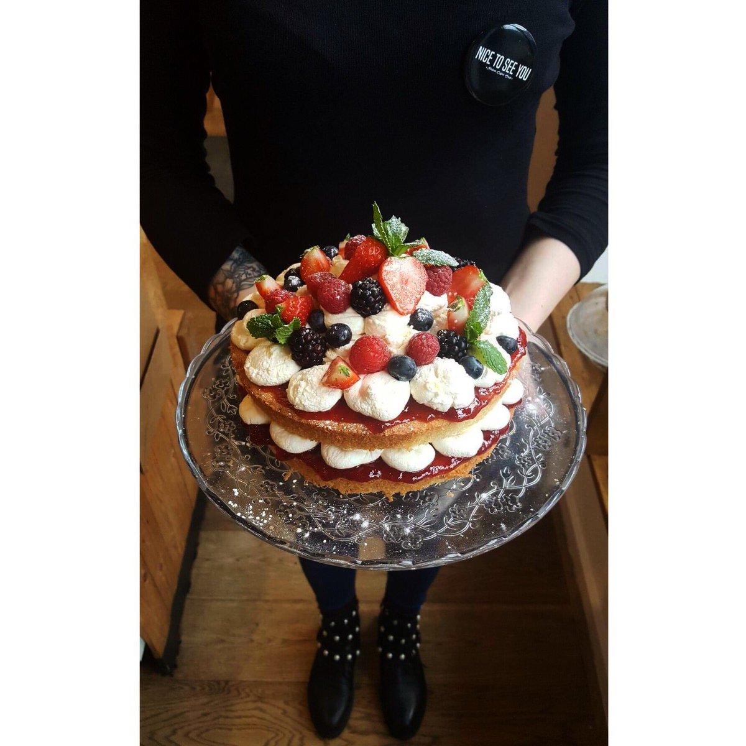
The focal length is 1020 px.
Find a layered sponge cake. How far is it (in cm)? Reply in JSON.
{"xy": [378, 363], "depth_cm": 76.1}
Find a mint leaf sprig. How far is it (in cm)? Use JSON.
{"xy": [477, 329], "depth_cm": 76.9}
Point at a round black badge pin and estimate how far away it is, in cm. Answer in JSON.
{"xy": [500, 64], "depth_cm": 79.5}
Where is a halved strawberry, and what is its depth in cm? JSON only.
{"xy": [403, 282], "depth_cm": 77.5}
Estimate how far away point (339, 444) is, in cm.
79.7
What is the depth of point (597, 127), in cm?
91.3
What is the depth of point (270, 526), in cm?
79.3
